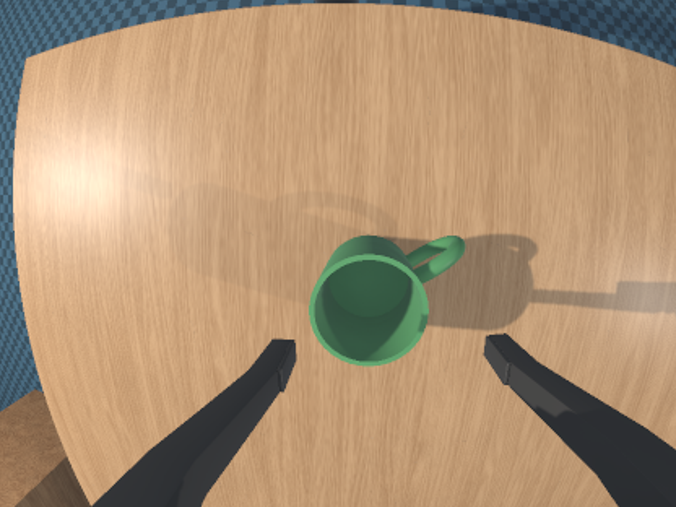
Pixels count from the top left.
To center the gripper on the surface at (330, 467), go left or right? left
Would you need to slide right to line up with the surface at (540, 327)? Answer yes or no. yes
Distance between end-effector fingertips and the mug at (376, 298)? 127 mm
